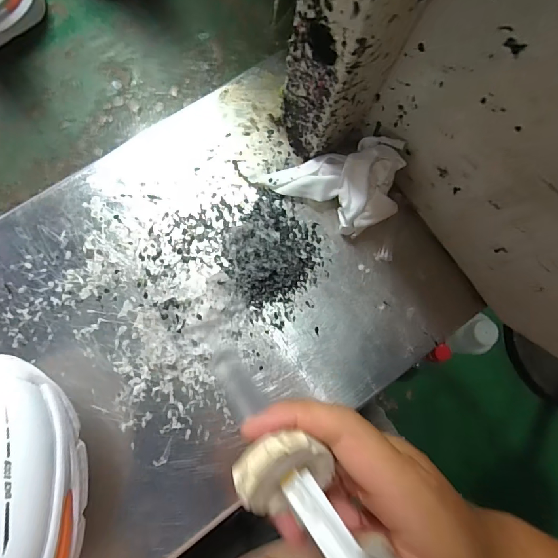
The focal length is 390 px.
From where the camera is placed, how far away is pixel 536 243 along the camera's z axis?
7.74 inches

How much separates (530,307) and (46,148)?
347 mm

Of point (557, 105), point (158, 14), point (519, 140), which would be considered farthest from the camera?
point (158, 14)

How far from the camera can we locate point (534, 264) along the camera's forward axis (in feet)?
0.680

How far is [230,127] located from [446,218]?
0.520ft

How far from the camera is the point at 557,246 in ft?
0.614

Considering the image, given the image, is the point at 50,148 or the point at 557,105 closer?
the point at 557,105

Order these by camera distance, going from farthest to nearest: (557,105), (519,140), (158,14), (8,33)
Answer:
(158,14) → (8,33) → (519,140) → (557,105)

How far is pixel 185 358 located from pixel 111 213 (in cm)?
10.8

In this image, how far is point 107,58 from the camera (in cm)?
29.6

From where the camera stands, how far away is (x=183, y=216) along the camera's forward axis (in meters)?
0.260

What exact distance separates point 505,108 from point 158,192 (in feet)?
0.667

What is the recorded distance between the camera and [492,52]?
0.514 ft

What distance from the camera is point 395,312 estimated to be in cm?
26.3

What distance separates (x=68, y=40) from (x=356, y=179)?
0.822ft

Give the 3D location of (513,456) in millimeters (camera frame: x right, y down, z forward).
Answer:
(578, 436, 949)

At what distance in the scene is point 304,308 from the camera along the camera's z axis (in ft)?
0.846

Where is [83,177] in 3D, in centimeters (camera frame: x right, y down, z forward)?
(-13.0, -6.7, 25.6)

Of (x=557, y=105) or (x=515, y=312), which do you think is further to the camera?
(x=515, y=312)

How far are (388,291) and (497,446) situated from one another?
3.032ft

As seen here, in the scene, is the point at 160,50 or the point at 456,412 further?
the point at 456,412

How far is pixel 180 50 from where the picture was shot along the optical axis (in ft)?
0.998

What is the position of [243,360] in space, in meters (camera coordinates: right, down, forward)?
(-0.023, 0.052, 0.248)
